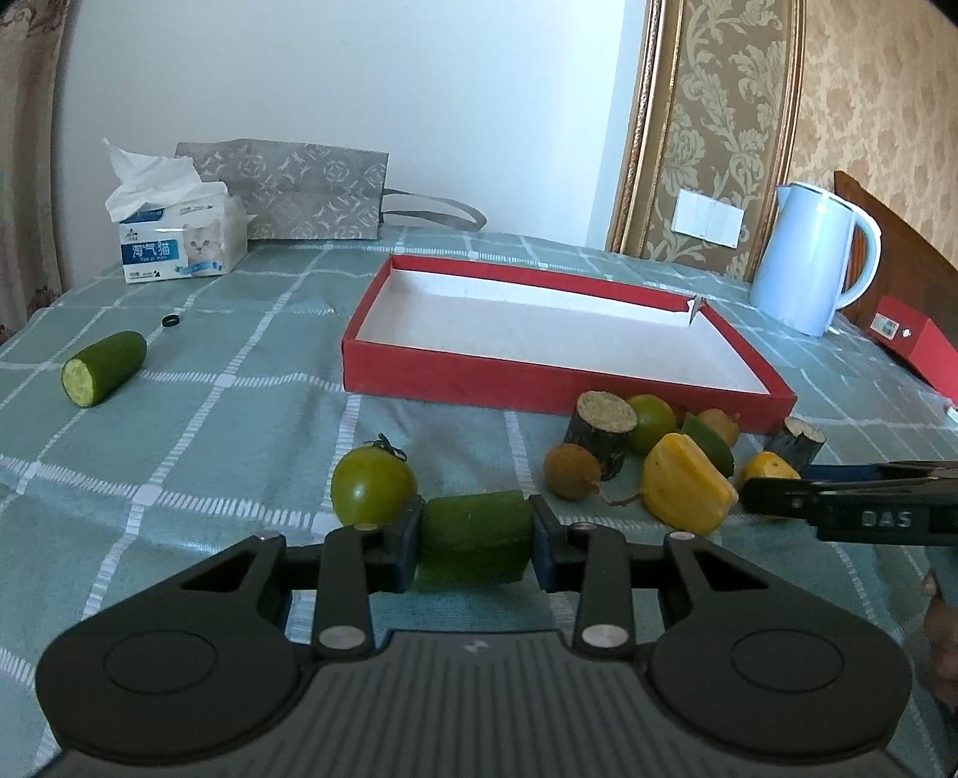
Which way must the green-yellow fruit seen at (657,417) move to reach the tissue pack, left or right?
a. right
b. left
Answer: b.
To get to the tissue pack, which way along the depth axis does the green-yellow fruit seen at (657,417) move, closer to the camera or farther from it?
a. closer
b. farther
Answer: b.
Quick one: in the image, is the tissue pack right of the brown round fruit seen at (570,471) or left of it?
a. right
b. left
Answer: b.
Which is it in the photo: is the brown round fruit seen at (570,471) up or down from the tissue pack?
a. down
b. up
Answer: a.
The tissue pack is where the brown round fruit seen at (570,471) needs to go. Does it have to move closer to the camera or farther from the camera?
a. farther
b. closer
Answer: a.
